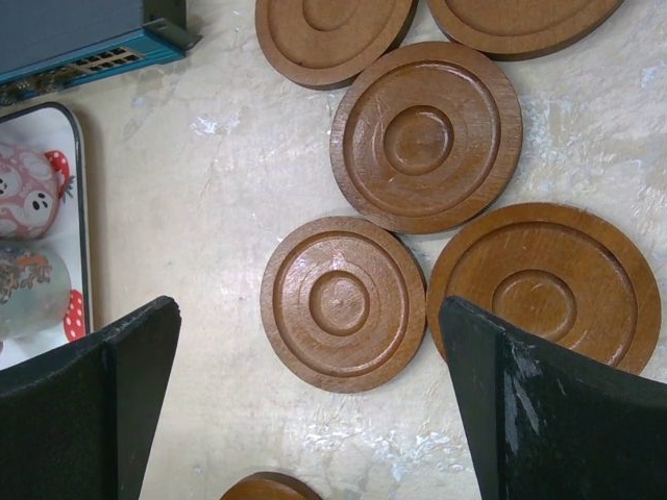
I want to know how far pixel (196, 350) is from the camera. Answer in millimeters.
about 339 mm
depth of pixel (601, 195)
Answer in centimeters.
about 23.5 cm
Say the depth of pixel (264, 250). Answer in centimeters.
about 31.5 cm
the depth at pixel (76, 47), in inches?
about 13.0 in
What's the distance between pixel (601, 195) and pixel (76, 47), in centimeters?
about 36.4 cm
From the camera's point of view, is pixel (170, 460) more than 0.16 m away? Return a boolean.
true
